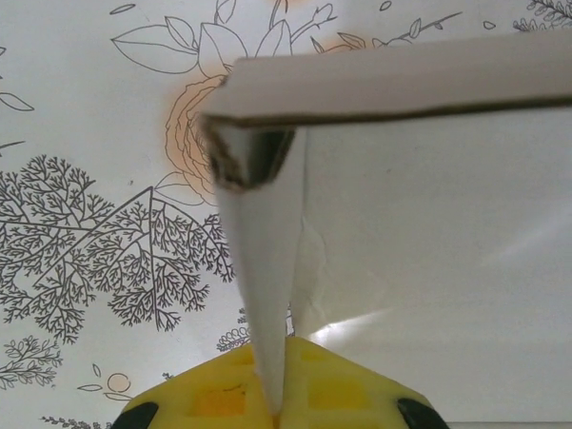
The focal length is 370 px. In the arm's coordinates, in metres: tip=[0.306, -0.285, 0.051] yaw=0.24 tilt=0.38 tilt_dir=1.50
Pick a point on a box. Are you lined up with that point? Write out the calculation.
Box: at (439, 234)
Where the gripper would land: (265, 315)
Gap right in the image ~ 0.057 m
Gap up in the image ~ 0.027 m
Image right, in the arm's axes = (cos(yaw), sin(yaw)) = (cos(0.24), sin(0.24)) = (0.971, 0.238)
Image up, in the arm's axes = (-sin(yaw), cos(yaw)) = (-0.238, 0.971)
Move = gap right * image right + gap up * image up = 0.057 * (0.971, 0.238) + 0.027 * (-0.238, 0.971) = (0.049, 0.040) m
New position = tip + move = (0.306, -0.285) + (0.049, 0.040) = (0.355, -0.245) m
Length of the move = sqrt(0.049**2 + 0.040**2) = 0.063 m
Lined up (within 0.02 m)? 0.063 >= 0.02, so no
